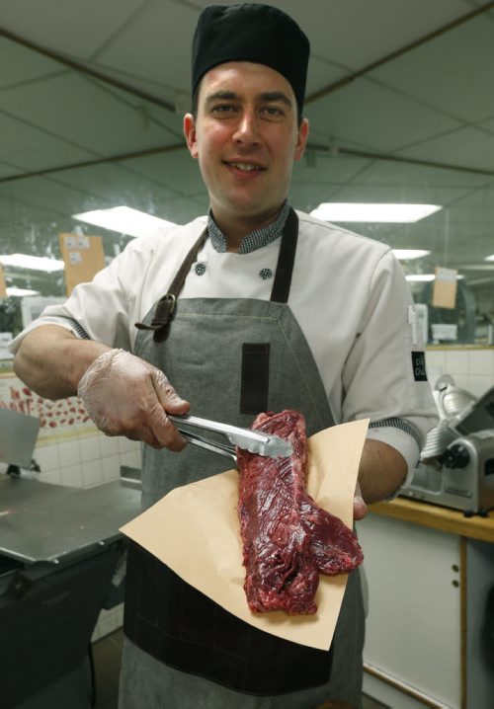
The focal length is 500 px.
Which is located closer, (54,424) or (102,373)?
(102,373)

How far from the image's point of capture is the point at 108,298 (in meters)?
1.41

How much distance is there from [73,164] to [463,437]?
261 centimetres

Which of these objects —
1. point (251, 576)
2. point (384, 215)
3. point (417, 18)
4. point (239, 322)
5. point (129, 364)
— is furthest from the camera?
point (384, 215)

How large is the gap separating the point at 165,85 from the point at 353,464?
2938mm

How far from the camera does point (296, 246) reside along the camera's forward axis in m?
1.33

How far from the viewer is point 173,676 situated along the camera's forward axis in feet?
3.96

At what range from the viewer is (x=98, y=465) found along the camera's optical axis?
9.90ft

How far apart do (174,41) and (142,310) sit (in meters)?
1.97

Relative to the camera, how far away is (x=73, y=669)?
226 centimetres

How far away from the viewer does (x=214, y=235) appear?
1.39m

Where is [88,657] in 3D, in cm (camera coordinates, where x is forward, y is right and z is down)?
(235, -75, 143)

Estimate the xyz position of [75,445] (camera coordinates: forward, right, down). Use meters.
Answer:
(2.88, -1.00, 0.53)

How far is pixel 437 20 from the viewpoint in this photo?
265 cm

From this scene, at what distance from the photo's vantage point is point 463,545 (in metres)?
2.11

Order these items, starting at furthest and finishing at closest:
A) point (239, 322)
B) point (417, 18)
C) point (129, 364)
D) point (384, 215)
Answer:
point (384, 215) > point (417, 18) > point (239, 322) > point (129, 364)

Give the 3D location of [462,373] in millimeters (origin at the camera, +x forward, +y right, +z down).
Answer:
(2934, 1278, 114)

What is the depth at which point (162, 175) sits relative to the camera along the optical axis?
3424mm

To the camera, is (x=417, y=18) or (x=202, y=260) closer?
(x=202, y=260)

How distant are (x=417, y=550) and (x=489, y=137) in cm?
241

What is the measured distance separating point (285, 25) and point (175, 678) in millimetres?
1631

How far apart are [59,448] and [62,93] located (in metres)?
2.02
